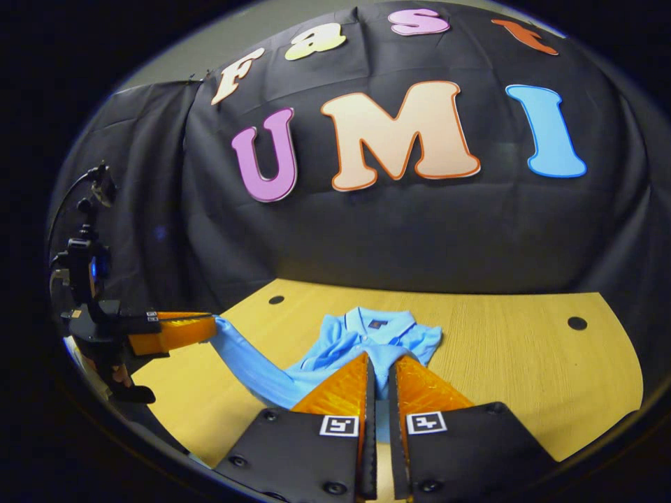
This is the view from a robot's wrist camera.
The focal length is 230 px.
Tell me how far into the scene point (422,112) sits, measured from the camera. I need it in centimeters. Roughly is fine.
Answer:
I'd estimate 39 centimetres.
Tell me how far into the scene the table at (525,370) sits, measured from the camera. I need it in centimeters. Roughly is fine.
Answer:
I'd estimate 22 centimetres.
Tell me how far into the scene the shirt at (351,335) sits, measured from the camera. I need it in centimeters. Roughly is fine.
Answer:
I'd estimate 43 centimetres.
